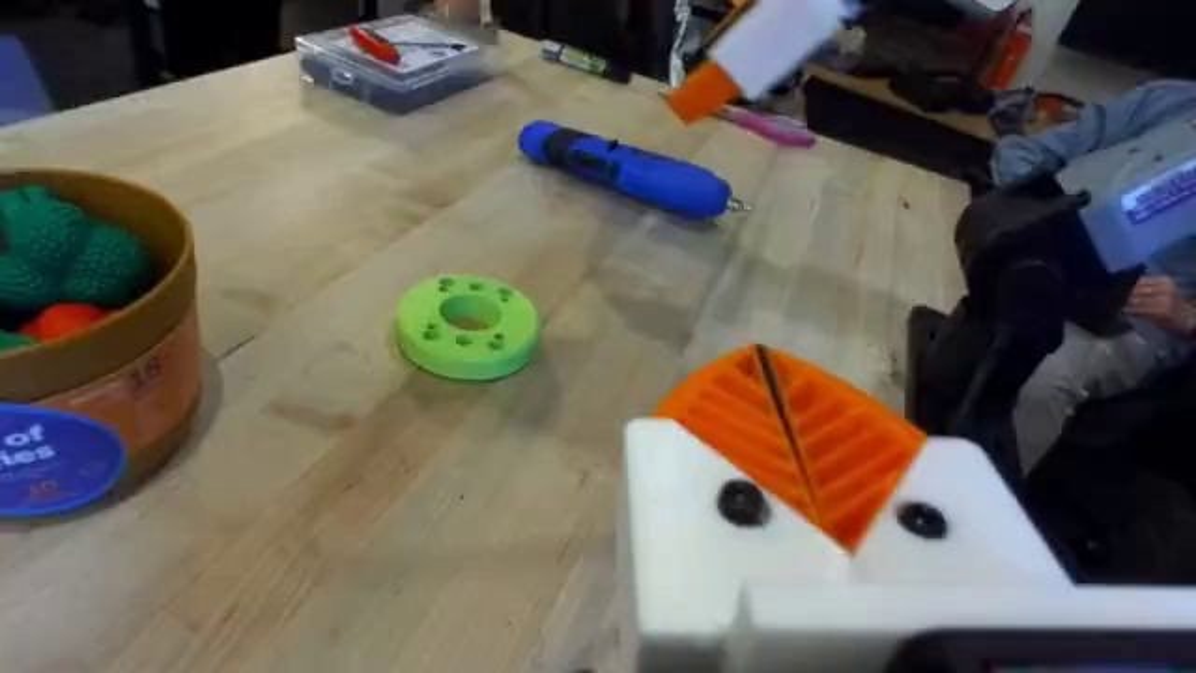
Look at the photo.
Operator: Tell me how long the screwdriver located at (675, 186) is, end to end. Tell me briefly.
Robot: I'd guess 23.3 cm.
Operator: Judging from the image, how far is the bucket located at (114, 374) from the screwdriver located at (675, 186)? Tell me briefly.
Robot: It comes to 46.2 cm.
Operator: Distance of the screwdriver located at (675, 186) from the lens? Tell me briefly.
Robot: Close to 61.2 cm.
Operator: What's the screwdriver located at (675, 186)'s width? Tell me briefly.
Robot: Maybe 4.2 cm.
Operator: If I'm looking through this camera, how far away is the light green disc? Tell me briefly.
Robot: Approximately 43.9 cm.
